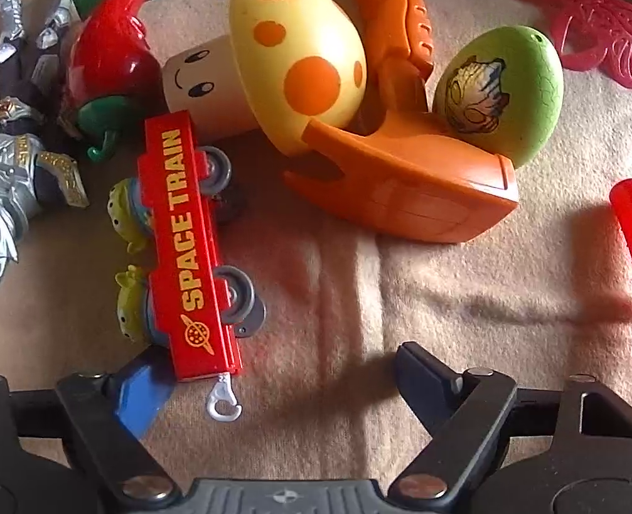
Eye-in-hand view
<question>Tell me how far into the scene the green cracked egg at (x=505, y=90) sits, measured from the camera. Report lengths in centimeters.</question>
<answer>Roughly 13.7 centimeters from the viewpoint.</answer>
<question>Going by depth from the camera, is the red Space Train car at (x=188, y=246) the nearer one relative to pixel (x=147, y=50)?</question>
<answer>yes</answer>
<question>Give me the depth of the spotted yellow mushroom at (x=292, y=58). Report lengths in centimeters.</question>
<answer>I'd say 13.0 centimeters.</answer>
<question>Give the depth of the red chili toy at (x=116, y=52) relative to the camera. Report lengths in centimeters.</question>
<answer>Approximately 15.0 centimeters.</answer>
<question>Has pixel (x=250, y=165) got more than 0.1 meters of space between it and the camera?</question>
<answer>yes</answer>
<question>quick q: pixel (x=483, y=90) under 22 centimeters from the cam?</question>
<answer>yes</answer>
